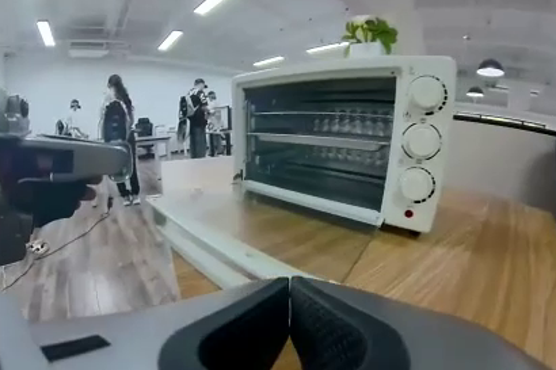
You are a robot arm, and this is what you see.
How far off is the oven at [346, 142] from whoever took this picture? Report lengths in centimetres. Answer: 33.5
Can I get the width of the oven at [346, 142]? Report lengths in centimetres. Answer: 26.1
